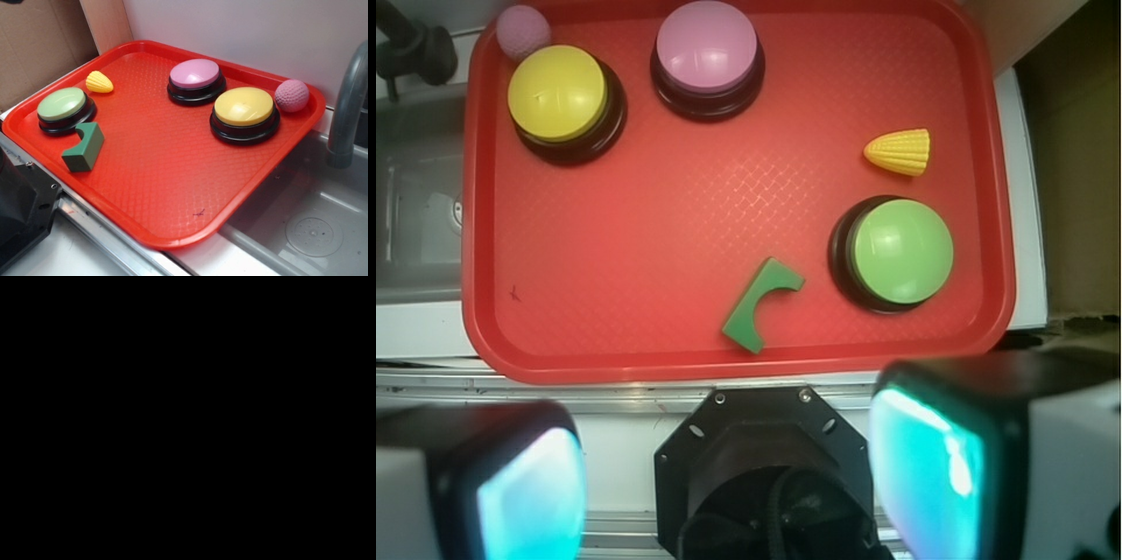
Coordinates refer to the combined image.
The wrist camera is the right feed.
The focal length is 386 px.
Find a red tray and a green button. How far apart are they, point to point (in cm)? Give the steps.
Red tray: pixel (646, 232), depth ≈ 30.0 cm
Green button: pixel (902, 250), depth ≈ 26.4 cm
Difference in the image plane ≈ 18.6 cm
Depth difference = 30.0 - 26.4 = 3.6 cm
Distance = √(difference in the image plane² + depth difference²) = √(18.6² + 3.6²) = 18.9 cm
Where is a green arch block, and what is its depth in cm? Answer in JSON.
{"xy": [748, 305], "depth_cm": 26.8}
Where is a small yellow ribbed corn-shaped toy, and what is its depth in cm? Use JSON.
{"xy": [900, 151], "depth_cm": 28.7}
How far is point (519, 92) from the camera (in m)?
0.27
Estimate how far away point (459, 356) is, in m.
0.30
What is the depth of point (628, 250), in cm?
29.9
